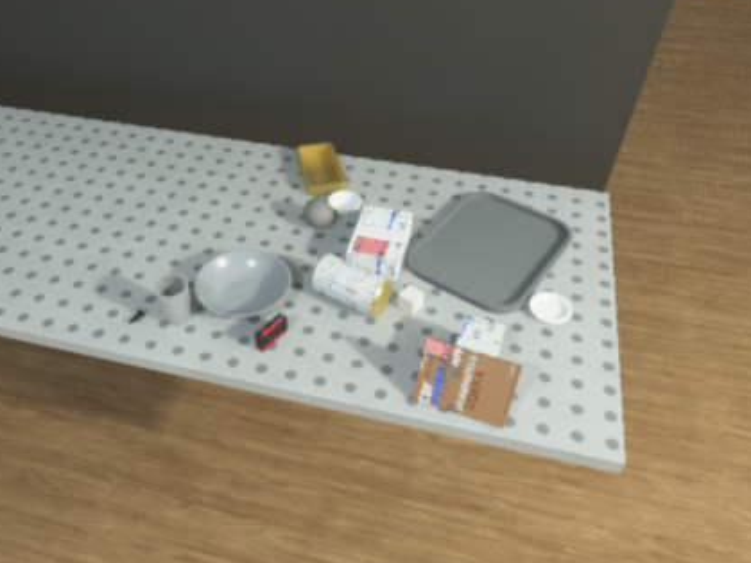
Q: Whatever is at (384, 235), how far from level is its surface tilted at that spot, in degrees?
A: Around 0 deg
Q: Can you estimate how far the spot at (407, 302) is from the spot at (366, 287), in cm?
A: Around 7.8 cm
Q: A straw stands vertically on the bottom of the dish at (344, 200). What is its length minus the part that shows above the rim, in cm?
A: Around 2.1 cm
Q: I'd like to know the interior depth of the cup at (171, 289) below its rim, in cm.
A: Around 7.0 cm
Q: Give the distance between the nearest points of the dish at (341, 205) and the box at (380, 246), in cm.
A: Around 3.2 cm
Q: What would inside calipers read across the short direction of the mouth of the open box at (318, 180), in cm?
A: Around 6.9 cm
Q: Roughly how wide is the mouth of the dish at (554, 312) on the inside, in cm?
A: Around 5.7 cm
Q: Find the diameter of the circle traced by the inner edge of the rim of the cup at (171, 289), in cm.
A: Around 4.7 cm
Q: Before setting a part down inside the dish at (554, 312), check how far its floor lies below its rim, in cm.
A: Around 0.8 cm
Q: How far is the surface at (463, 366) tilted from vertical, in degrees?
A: Around 32 deg
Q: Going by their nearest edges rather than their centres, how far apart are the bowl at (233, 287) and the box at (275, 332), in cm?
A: Around 1.6 cm
